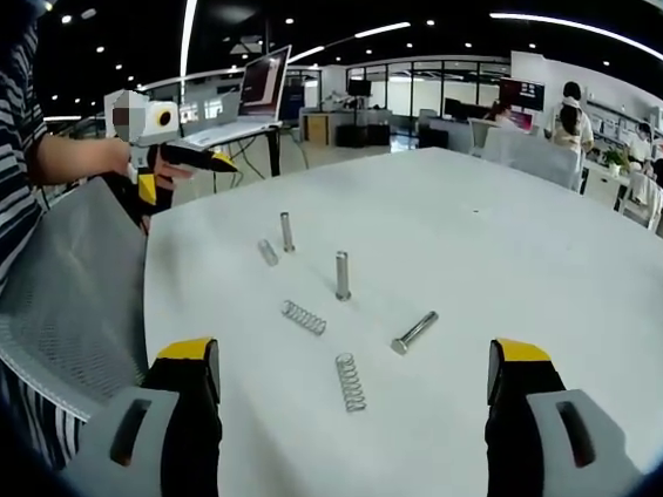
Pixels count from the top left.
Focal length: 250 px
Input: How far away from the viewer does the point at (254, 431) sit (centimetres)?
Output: 14.6 centimetres.
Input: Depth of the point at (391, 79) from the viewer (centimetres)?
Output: 479.0 centimetres.
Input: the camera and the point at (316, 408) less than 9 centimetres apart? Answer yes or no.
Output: No.
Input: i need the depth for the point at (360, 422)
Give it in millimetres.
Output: 153 millimetres.
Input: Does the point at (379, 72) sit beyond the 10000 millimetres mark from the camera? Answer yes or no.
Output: No.
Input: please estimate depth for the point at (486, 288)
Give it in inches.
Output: 10.4 inches.
